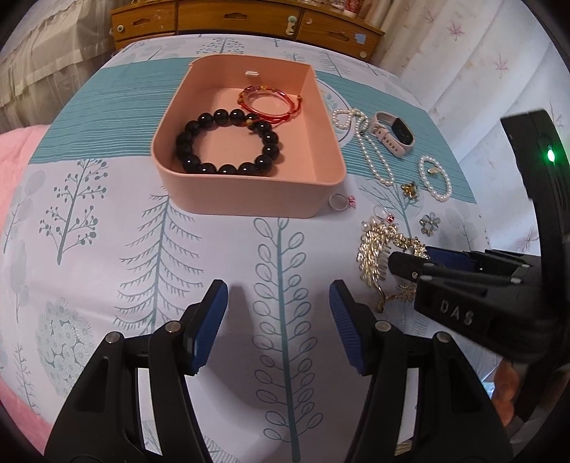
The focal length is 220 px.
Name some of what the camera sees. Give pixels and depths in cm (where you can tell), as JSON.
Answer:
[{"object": "pink tray", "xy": [257, 194], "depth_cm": 12.6}, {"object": "red bangle", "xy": [270, 101]}, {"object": "black bead bracelet", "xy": [228, 142]}, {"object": "gold rhinestone hair comb", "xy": [374, 256], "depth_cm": 15.6}]

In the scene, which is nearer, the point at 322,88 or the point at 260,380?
the point at 260,380

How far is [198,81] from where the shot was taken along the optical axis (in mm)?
182

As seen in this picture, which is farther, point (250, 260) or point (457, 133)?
point (457, 133)

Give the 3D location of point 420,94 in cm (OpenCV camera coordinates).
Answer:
(39.7, -36.9, 43.7)

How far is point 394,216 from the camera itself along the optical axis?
7.07 inches

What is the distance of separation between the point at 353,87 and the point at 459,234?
260 mm

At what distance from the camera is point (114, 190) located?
135mm

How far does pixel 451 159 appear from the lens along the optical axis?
0.877 ft

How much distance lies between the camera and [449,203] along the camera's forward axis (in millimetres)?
214

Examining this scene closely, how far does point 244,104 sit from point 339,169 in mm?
124

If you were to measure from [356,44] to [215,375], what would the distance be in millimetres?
998

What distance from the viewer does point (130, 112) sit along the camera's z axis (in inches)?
6.78

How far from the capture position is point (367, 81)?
31.0cm

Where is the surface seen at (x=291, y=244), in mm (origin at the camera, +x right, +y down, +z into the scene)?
(8, 13, 148)

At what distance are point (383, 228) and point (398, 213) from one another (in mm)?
31

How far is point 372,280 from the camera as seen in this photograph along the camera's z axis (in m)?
0.148

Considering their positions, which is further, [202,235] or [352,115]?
[352,115]
